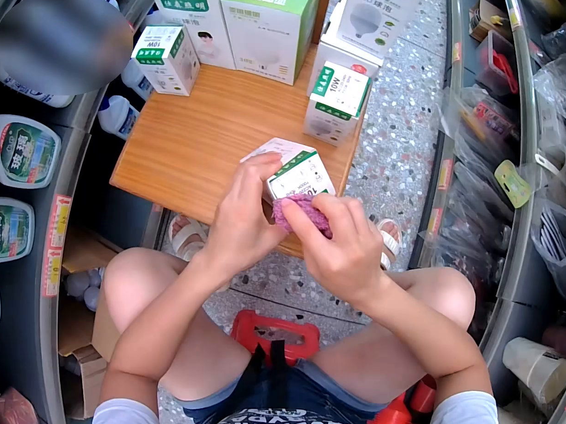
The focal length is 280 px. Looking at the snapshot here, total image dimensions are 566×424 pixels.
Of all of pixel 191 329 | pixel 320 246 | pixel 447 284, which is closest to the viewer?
pixel 320 246

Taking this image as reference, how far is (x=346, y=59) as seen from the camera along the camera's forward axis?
292 millimetres

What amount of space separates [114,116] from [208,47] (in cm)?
29.8

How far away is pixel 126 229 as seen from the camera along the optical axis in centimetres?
67.2

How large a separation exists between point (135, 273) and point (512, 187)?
700 mm

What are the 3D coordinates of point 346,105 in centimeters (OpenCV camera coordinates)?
(7.2, -12.2, 30.2)

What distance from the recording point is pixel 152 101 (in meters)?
0.417

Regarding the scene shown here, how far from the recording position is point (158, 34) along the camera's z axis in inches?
12.06

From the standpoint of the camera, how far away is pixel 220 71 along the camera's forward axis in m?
0.423

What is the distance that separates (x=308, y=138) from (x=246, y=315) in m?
0.595

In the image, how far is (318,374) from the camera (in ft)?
1.562

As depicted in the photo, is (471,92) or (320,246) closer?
(320,246)

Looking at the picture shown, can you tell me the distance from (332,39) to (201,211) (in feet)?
0.979

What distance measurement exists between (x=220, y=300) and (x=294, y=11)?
77.4 cm

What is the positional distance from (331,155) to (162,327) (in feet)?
1.097

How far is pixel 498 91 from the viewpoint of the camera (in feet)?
2.355

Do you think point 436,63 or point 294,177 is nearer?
point 294,177

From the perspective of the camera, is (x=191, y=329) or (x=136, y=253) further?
(x=191, y=329)

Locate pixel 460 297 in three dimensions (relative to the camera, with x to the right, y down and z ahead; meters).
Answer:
(0.269, 0.130, 0.355)

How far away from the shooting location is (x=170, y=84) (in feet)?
1.250

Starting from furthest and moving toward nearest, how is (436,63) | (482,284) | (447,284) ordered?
(436,63) > (482,284) > (447,284)

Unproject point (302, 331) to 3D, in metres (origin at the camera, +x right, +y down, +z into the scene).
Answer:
(0.054, 0.346, 0.767)

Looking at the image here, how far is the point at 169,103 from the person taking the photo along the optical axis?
41.7 cm
